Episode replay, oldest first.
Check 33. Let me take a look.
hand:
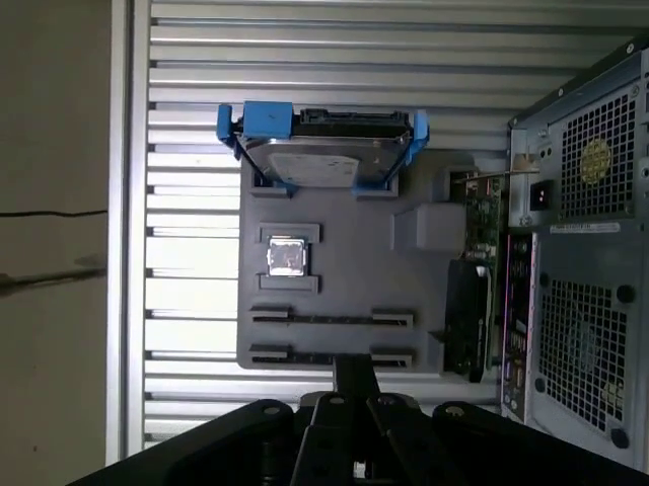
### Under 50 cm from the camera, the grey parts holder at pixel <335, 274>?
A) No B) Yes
B)

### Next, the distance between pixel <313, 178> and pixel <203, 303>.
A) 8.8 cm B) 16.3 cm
B)

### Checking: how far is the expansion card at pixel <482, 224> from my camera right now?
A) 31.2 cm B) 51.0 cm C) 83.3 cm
A)

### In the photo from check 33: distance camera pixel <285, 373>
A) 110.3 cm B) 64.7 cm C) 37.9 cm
C)

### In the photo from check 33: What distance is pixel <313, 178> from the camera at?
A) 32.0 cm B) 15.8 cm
A)

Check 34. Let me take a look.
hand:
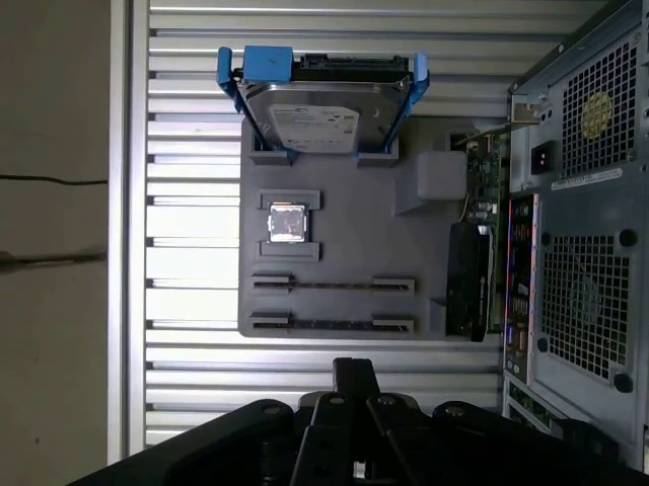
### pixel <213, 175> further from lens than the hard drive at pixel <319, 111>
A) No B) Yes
B)

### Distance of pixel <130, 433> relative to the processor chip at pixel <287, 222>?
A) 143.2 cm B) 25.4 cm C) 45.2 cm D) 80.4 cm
B)

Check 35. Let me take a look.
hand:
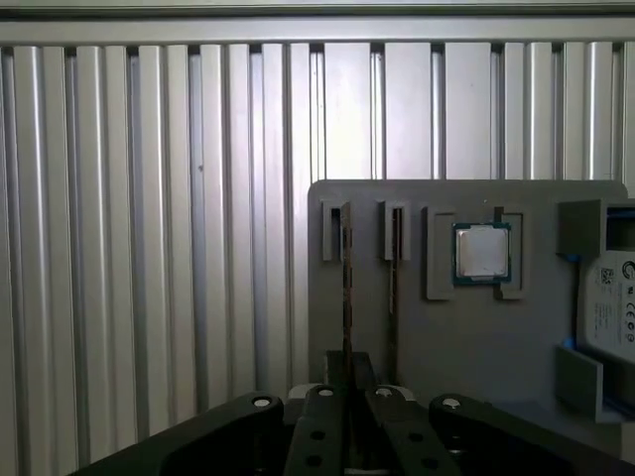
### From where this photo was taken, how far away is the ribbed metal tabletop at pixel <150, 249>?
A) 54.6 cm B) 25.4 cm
B)

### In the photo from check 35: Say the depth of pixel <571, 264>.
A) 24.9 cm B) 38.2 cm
A)

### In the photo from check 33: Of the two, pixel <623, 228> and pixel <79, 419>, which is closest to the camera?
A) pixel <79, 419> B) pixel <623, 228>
B)

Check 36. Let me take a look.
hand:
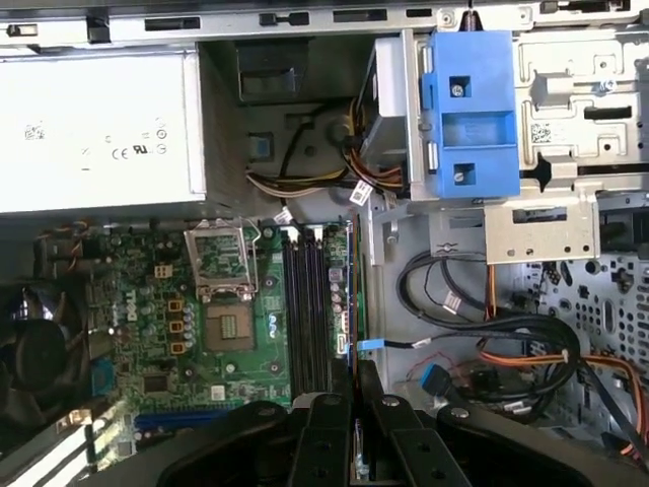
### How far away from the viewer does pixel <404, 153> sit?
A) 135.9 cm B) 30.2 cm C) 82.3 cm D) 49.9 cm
B)

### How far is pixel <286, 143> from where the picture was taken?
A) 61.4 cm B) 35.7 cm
B)

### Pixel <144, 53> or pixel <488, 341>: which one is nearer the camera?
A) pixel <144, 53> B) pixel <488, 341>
A)

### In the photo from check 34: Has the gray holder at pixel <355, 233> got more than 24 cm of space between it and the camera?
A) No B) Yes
B)

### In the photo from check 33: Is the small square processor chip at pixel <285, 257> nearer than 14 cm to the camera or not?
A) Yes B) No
B)

